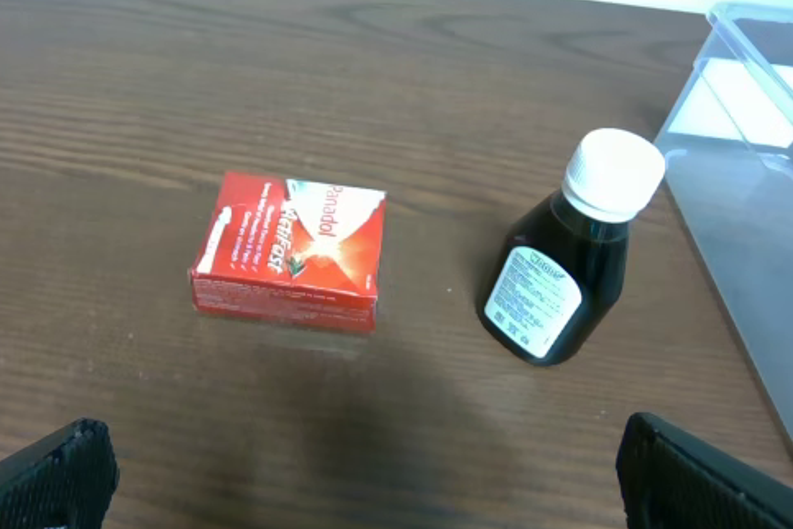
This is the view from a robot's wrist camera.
> The red box at (x=286, y=268), the white cap at (x=614, y=173): which is bigger in real life?
A: the white cap
B: the red box
B: the red box
> How do I get the container at (x=767, y=133) to the location of the white cap at (x=614, y=173)? Answer in camera directions: left/right, up/down, forward/back.
A: right: 12.9 cm, then down: 3.6 cm, then back: 9.7 cm
B: left: 12.9 cm, then up: 3.6 cm, then back: 9.7 cm
C: left: 12.9 cm, then down: 3.6 cm, then back: 9.7 cm
D: right: 12.9 cm, then up: 3.6 cm, then back: 9.7 cm
C: left: 12.9 cm, then down: 3.6 cm, then back: 9.7 cm
> Where is the white cap at (x=614, y=173) relative to the red box at (x=286, y=268) in the image, left or right?
A: right
B: left
A: right
> In the image, should the container at (x=767, y=133) move up or down to reach the red box at (x=286, y=268)?
A: down
B: up
A: down
